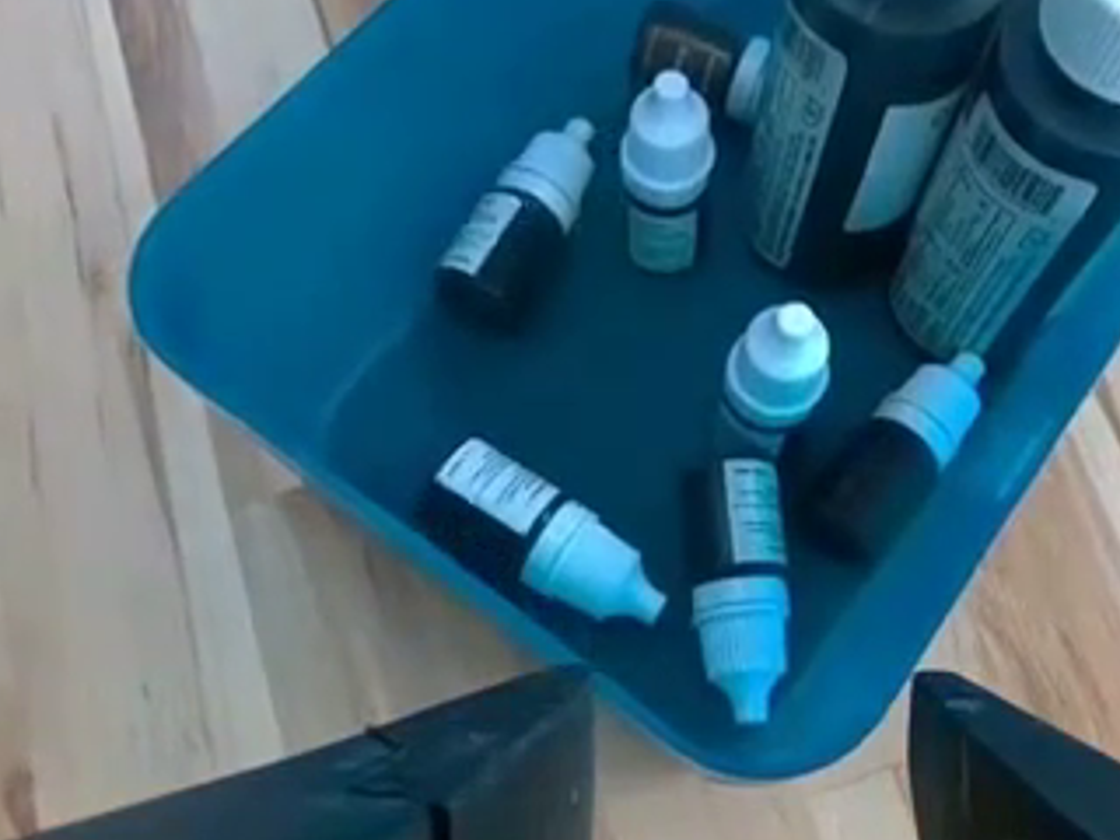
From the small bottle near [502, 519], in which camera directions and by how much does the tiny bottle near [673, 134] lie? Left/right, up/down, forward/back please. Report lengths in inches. right by 1.2 / up by 2.7 / forward by 0.1
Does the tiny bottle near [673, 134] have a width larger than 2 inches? Nope.
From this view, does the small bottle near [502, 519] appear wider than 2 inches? Nope.
